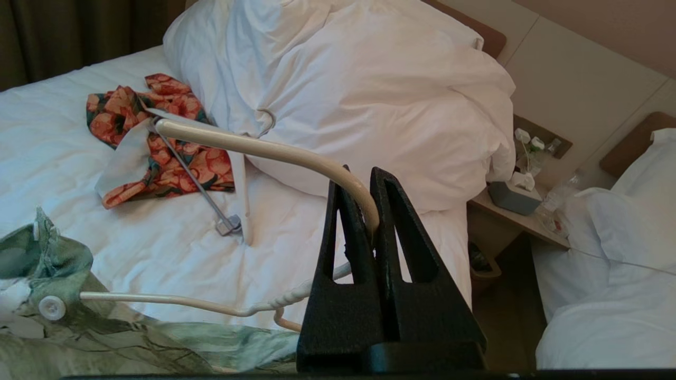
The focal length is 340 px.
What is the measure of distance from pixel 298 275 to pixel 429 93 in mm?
561

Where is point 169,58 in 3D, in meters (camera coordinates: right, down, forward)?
(-0.520, -0.403, 1.038)

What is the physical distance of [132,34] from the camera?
169.7cm

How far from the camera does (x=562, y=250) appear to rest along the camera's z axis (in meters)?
1.306

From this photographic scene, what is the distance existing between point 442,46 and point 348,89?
32.9 cm

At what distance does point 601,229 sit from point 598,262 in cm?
13.6

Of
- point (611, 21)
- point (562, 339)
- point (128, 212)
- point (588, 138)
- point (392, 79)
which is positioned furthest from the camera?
point (588, 138)

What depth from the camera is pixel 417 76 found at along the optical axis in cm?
84.3

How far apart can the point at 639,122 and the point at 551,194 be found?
44.6cm

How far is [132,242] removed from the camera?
609 mm

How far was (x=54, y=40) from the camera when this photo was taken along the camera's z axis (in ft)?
4.640

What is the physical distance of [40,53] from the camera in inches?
55.00

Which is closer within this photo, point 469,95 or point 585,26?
point 469,95

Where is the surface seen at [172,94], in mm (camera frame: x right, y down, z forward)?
(-441, -255, 899)

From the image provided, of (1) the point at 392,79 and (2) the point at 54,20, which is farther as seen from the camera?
(2) the point at 54,20

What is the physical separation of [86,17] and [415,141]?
5.312ft

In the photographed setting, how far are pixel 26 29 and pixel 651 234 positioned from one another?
234.5 cm

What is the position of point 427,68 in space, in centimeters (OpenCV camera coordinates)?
(22.4, -31.0, 86.5)

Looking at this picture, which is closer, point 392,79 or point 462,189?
point 392,79

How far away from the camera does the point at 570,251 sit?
1265mm

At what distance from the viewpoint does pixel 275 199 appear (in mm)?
816

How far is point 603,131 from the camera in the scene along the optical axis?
1439 millimetres

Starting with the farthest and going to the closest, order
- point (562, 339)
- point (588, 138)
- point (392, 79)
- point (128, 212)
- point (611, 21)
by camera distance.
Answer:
1. point (588, 138)
2. point (611, 21)
3. point (562, 339)
4. point (392, 79)
5. point (128, 212)
